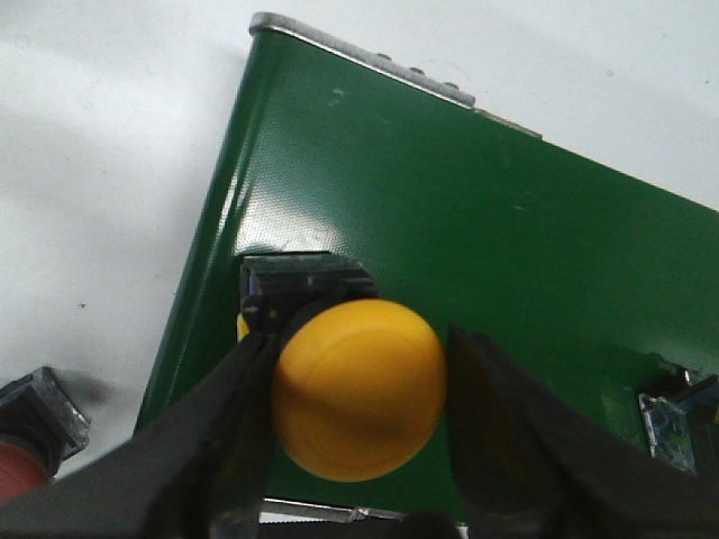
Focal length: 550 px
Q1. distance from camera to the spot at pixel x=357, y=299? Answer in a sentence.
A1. The camera is separated from the spot at pixel x=357, y=299 by 14 cm.

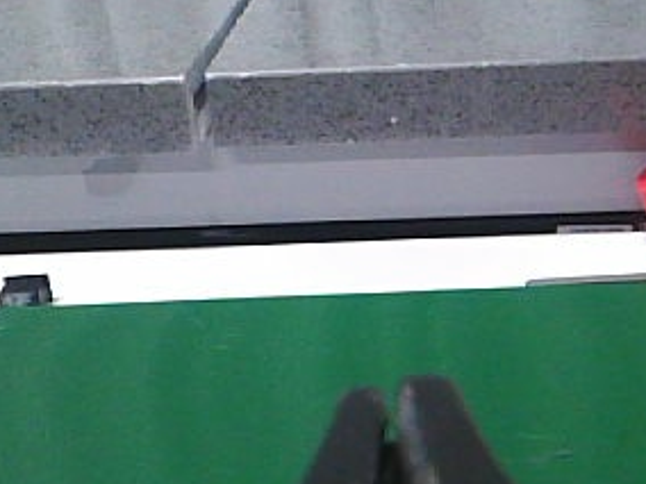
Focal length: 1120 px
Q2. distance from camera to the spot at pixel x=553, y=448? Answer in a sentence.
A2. The camera is separated from the spot at pixel x=553, y=448 by 31 cm.

